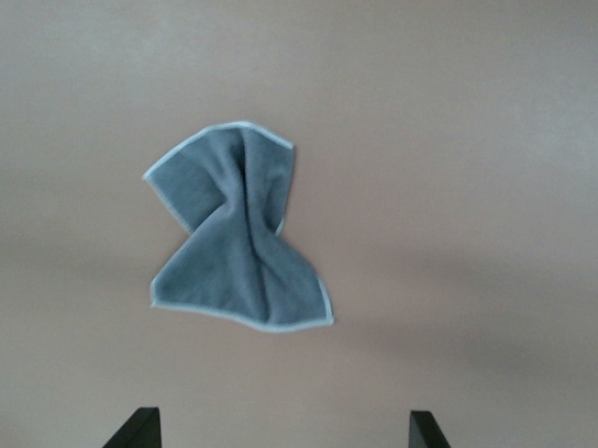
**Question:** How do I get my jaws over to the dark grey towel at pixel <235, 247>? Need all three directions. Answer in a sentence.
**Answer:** Relative to the gripper's fingertips, the dark grey towel at pixel <235, 247> is positioned 7.7 centimetres to the left, 4.3 centimetres up and 31.9 centimetres forward.

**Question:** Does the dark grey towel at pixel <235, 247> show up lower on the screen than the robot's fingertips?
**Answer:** No.

